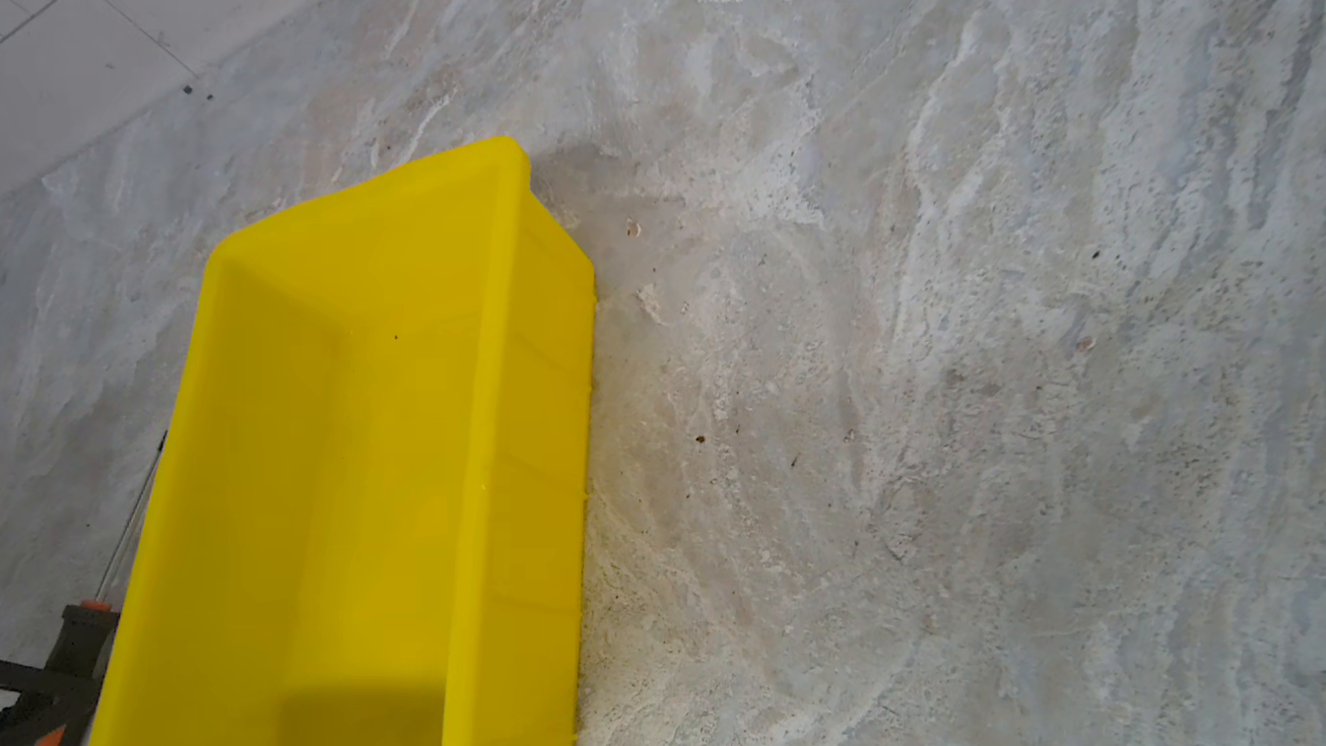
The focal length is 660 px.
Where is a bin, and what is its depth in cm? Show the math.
Location: (347, 649)
Edge pixels: (151, 497), (582, 518)
Size in the image = √((582 − 151)² + (518 − 497)²) = 432 px
Real size ≈ 18.4 cm
Depth = focal length × real size ÷ size in the image = 660 × 18.4 ÷ 432 = 28.1 cm
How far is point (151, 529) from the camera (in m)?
0.28
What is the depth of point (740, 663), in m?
0.24
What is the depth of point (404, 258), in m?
0.31
